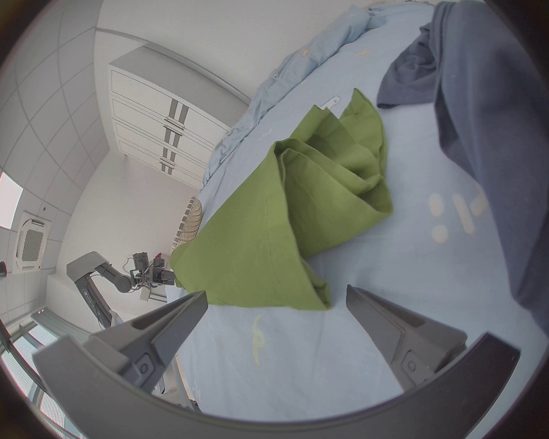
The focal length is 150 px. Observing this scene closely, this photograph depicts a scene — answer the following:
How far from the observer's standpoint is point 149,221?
247.4 cm

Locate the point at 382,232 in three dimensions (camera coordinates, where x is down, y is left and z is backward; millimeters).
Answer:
(9, -76, -93)

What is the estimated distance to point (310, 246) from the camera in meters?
0.118

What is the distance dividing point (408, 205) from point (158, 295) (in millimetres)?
3966

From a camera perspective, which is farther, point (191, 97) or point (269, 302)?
point (191, 97)

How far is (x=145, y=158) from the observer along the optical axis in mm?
1789

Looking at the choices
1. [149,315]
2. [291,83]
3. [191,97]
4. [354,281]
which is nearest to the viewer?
[149,315]

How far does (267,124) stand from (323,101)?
0.274 meters

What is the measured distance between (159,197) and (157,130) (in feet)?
5.291

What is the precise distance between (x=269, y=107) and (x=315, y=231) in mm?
620

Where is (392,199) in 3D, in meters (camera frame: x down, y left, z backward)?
(-0.015, -0.087, -0.094)

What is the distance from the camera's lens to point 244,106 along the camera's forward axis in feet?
4.614

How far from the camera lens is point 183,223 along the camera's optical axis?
1.703 feet

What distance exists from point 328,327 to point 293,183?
110 millimetres

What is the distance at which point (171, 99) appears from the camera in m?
0.960

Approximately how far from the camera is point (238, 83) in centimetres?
123.8

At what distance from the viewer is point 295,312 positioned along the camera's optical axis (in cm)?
12.0

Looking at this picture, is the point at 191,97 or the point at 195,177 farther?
the point at 195,177

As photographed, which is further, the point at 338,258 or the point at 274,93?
the point at 274,93

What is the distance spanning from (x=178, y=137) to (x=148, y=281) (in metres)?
1.637

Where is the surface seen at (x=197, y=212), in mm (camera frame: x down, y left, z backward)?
(-27, 314, -574)

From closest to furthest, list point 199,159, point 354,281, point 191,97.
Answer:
1. point 354,281
2. point 191,97
3. point 199,159

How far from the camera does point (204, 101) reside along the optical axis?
3.637ft
